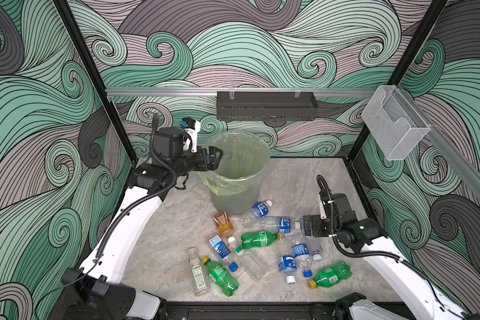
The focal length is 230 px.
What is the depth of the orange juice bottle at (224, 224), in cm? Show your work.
Edges: (217, 212), (231, 236)
Real size: about 11.4 cm
Size in the image = sqrt((231 - 217)^2 + (236 - 212)^2) = 28 px
Distance = focal length * real size / size in the image = 230 * 11.4 / 28 = 93.6 cm
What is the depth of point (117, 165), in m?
1.114
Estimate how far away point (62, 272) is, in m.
0.757
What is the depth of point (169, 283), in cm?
83.0
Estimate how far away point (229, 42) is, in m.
0.844
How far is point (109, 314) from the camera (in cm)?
41.1
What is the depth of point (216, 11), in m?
0.765
